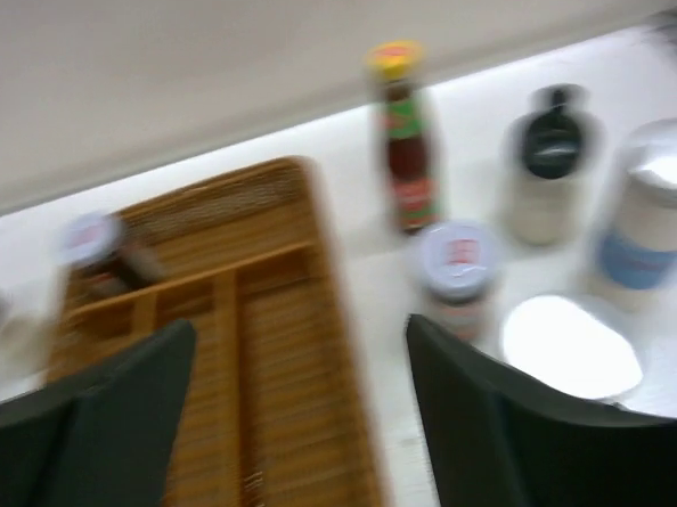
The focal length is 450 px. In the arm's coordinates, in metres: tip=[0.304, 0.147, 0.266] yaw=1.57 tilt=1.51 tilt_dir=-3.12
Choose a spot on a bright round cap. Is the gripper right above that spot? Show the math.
Bright round cap: pixel (569, 345)
Where the gripper would land: (405, 478)
Gap right in the picture ≈ 0.143 m
Gap up in the picture ≈ 0.090 m
Picture right, in the arm's axes = (cos(yaw), sin(yaw)) = (cos(1.57), sin(1.57)) = (0.001, 1.000)
Picture up, in the arm's axes = (-sin(yaw), cos(yaw)) = (-1.000, 0.001)
Move = gap right * picture right + gap up * picture up = 0.143 * (0.001, 1.000) + 0.090 * (-1.000, 0.001) = (-0.090, 0.143) m
New position = tip + move = (0.304, 0.147) + (-0.090, 0.143) = (0.214, 0.290) m
Length of the move = sqrt((-0.090)^2 + 0.143^2) = 0.169 m
Lined up (within 0.02 m)? 0.169 >= 0.02, so no
